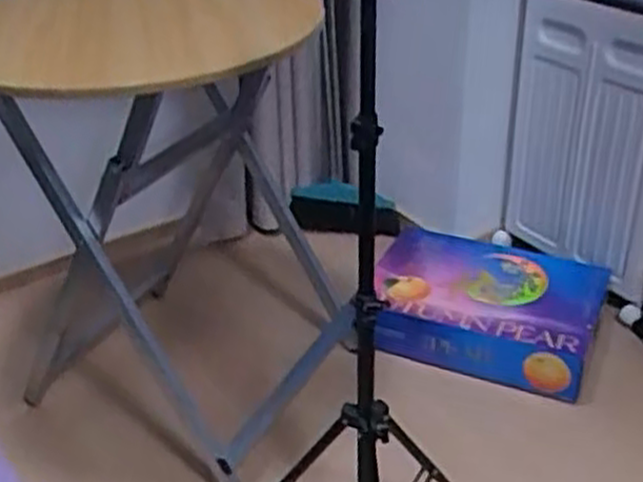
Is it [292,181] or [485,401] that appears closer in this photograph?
[485,401]

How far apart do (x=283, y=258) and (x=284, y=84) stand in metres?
0.454

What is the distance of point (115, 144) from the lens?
1173mm

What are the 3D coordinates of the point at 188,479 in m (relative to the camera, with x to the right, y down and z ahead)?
(-0.240, 0.430, 1.503)

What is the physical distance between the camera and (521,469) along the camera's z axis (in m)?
1.512

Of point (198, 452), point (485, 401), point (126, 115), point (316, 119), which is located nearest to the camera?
point (126, 115)

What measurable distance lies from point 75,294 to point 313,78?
0.778 meters

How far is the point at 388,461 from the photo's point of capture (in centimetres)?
140.0

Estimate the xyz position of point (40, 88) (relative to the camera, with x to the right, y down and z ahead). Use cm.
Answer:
(-38.8, -21.0, 113.0)

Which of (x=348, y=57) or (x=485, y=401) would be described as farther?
(x=348, y=57)

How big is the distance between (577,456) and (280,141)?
3.694 ft

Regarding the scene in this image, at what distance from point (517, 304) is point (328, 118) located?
72.6cm

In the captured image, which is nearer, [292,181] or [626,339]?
[626,339]

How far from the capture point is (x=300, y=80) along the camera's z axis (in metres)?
2.057

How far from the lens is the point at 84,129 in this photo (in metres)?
1.198

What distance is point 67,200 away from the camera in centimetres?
127.4

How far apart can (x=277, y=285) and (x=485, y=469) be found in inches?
31.82

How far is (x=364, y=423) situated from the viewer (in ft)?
3.677

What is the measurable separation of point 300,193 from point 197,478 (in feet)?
3.368

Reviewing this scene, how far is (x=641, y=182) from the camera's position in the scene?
1649 millimetres

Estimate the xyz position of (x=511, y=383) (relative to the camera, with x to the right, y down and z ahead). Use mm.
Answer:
(377, 282, 1667)

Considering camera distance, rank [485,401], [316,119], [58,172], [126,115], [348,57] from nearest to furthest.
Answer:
1. [126,115]
2. [58,172]
3. [485,401]
4. [348,57]
5. [316,119]

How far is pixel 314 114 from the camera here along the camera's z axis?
213.8 cm
